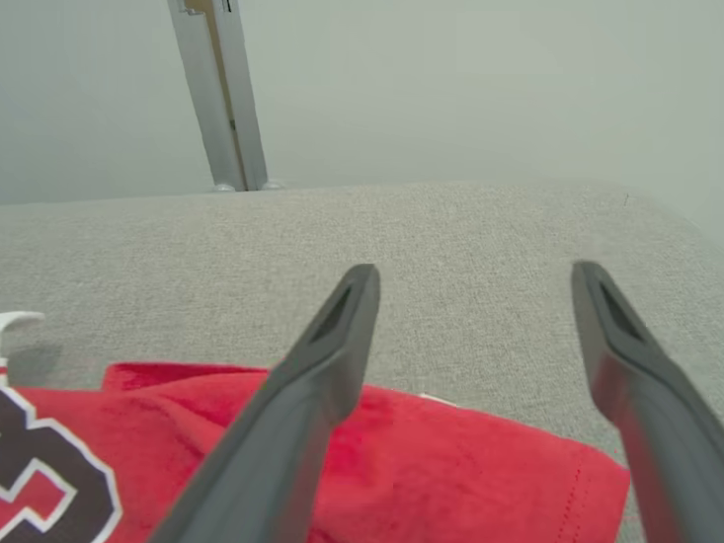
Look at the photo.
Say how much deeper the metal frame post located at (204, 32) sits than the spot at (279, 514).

55.2 centimeters

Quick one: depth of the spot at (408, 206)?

39.4 centimeters

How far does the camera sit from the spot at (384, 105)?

66.3 centimeters

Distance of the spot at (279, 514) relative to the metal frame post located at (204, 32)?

66.5 centimeters

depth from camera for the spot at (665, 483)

6.0 centimeters

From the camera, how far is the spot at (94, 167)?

71.5 centimeters

